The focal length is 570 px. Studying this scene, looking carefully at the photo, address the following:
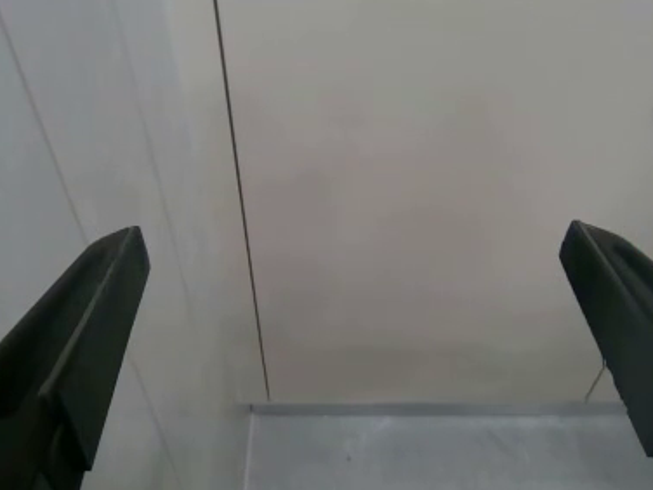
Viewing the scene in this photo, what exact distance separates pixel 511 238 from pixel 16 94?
433 millimetres

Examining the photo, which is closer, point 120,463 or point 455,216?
point 120,463

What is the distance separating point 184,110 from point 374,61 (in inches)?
5.77

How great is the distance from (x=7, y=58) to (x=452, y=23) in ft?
0.957

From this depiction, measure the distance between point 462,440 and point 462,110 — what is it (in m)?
0.503

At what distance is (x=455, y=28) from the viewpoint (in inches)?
15.31

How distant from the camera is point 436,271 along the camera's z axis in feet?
1.809

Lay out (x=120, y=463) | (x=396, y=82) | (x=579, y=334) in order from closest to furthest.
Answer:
(x=120, y=463) → (x=396, y=82) → (x=579, y=334)

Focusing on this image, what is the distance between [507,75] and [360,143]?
0.389ft

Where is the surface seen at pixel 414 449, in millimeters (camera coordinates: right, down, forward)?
(119, 277, 757)

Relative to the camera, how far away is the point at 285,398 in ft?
2.286

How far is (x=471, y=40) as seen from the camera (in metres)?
0.394

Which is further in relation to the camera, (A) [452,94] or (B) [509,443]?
(B) [509,443]

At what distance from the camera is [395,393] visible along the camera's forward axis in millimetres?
681

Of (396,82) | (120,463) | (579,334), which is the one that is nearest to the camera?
(120,463)

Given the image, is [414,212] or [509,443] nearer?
[414,212]

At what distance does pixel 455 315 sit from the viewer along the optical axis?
59.5cm

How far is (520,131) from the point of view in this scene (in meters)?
0.442

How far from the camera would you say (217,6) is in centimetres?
38.3

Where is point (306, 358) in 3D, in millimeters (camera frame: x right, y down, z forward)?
(-23, 129, 638)

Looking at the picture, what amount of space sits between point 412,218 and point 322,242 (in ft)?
0.281

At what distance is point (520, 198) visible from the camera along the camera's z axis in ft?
1.602

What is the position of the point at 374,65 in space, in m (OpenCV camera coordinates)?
(0.034, -0.128, 0.408)
